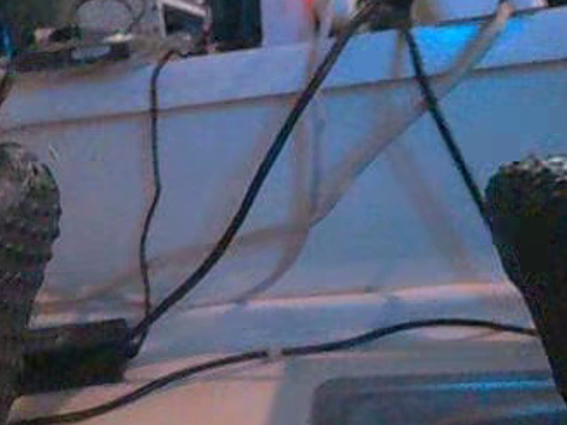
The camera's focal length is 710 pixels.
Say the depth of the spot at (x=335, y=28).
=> I'd estimate 20.2 inches.
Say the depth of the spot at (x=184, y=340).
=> I'd estimate 22.2 inches.
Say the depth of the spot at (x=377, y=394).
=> I'd estimate 19.1 inches.
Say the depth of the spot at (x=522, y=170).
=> I'd estimate 3.9 inches.
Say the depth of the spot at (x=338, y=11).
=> I'd estimate 20.1 inches.
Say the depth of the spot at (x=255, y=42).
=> I'd estimate 22.4 inches.
